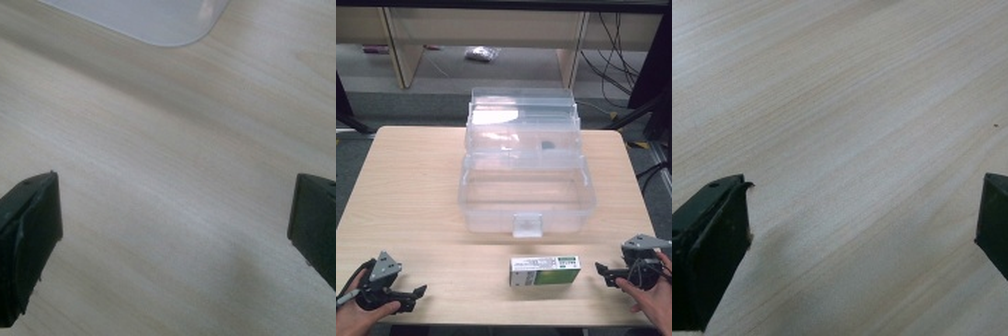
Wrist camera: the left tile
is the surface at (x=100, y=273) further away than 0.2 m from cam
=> No
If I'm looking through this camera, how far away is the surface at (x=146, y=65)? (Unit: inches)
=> About 6.6 in
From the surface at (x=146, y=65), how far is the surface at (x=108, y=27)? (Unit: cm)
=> About 3.7 cm
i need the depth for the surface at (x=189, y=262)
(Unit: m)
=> About 0.128 m
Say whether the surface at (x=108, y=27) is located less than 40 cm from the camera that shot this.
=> Yes
